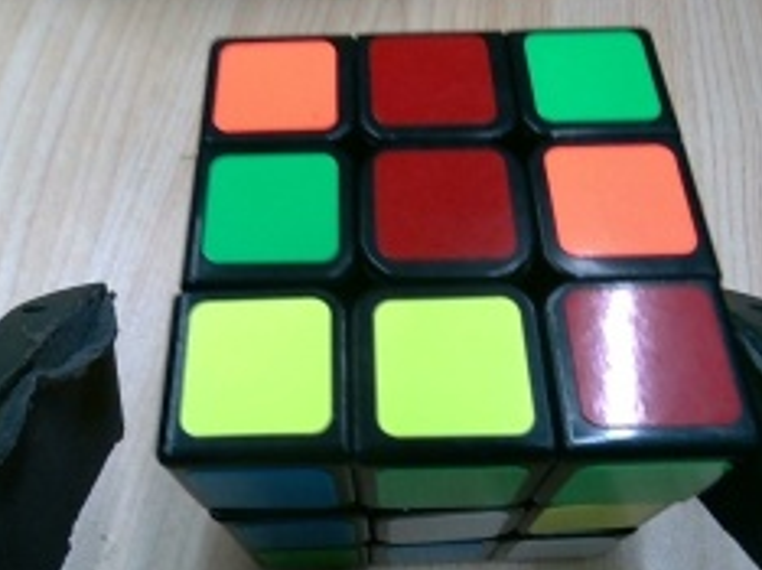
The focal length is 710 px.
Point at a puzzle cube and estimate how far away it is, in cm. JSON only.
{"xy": [447, 262], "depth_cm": 7.0}
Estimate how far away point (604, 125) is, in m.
0.076
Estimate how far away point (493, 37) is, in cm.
8.0
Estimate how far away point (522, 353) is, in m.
0.065
